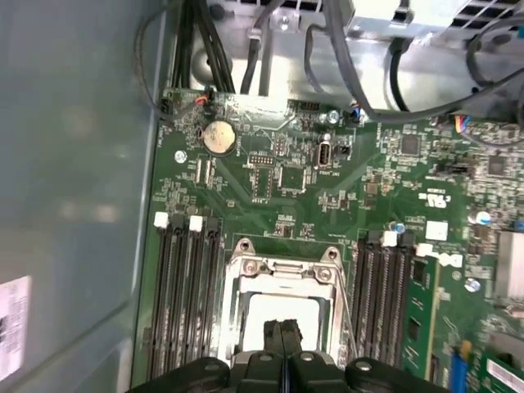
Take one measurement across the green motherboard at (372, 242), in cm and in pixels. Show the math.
Actual size ≈ 22.5 cm
Endpoints: (147, 239), (497, 244)
Size in the image = sqrt((497 - 147)^2 + (244 - 239)^2) = 350 px
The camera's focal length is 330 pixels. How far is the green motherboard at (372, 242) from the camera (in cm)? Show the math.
Depth = focal length * actual size / size in the image = 330 * 22.5 / 350 = 21.2 cm
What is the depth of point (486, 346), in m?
0.185
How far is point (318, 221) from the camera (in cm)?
20.7
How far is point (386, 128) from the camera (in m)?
0.209
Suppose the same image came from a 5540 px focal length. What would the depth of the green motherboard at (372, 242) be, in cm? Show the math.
Depth = focal length * actual size / size in the image = 5540 * 22.5 / 350 = 356.1 cm
